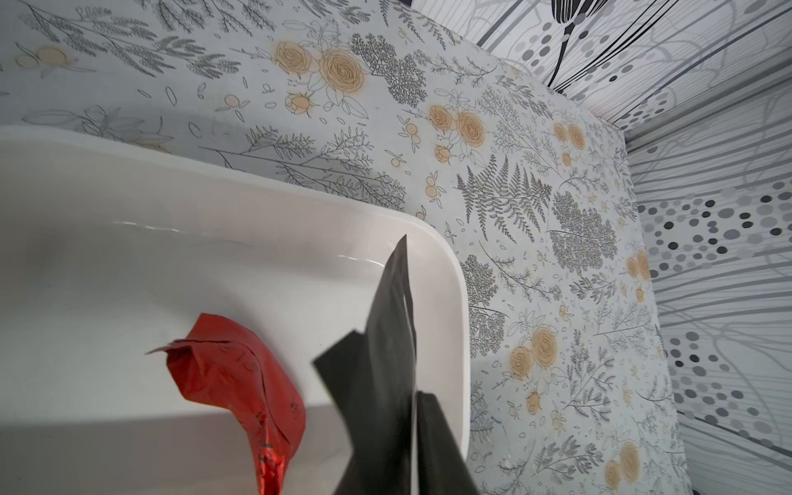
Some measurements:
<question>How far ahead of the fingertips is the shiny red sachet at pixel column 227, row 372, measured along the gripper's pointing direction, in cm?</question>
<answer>About 2.5 cm along the axis.</answer>
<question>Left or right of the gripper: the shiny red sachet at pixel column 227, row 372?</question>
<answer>The answer is left.</answer>
